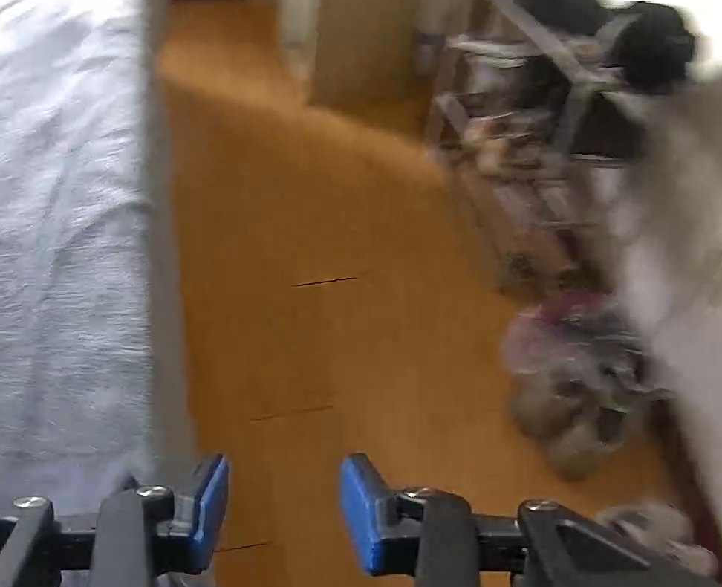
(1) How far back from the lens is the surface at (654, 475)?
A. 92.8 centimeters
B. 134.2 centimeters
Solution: A
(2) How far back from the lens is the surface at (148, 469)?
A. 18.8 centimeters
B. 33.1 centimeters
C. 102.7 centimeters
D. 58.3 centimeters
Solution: B
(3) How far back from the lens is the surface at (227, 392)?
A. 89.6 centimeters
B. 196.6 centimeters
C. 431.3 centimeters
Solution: A
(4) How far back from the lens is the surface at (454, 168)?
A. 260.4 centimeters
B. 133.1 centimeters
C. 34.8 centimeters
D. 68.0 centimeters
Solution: B
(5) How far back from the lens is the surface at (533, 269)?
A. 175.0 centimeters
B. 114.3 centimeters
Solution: B
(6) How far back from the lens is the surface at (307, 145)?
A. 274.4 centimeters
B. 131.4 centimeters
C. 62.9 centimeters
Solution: B
